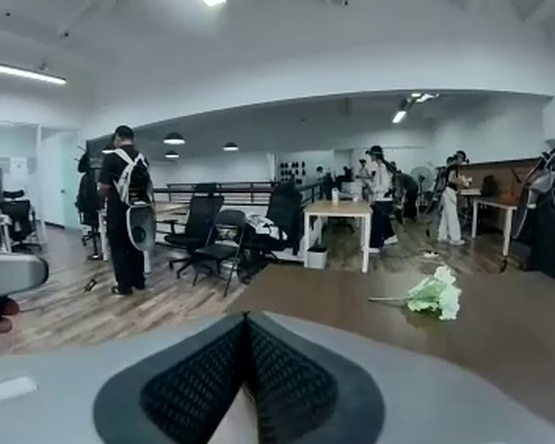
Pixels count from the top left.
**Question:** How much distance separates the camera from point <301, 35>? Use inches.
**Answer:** 96.2 in

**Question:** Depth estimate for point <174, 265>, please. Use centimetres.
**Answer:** 291.4 cm

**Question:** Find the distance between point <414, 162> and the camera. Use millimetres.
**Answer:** 4629 mm

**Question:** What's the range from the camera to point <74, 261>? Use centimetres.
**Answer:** 276.5 cm

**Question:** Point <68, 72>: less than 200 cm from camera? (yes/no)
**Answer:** No

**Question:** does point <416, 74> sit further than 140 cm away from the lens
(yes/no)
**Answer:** Yes

